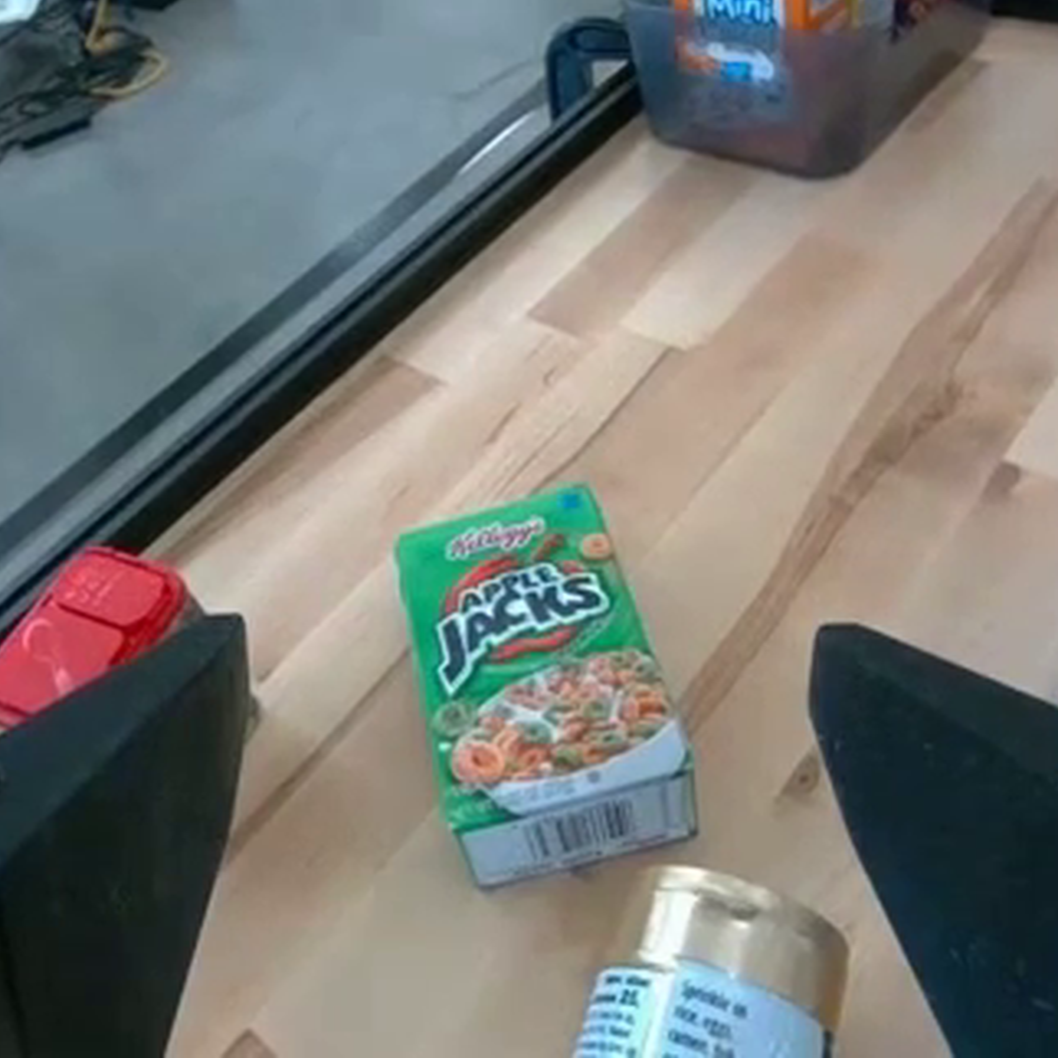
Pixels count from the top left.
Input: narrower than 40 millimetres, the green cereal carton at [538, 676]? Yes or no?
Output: no
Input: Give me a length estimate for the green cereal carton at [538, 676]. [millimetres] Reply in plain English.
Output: The length of the green cereal carton at [538, 676] is about 127 millimetres.
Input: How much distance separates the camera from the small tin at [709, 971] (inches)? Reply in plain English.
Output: In camera coordinates, the small tin at [709, 971] has a depth of 10.0 inches.
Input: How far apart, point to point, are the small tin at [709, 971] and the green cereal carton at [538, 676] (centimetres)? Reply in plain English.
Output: The 3D distance between the small tin at [709, 971] and the green cereal carton at [538, 676] comes to 10.6 centimetres.
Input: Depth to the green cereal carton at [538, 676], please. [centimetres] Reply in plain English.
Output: The green cereal carton at [538, 676] lies at roughly 33.9 centimetres from the camera.
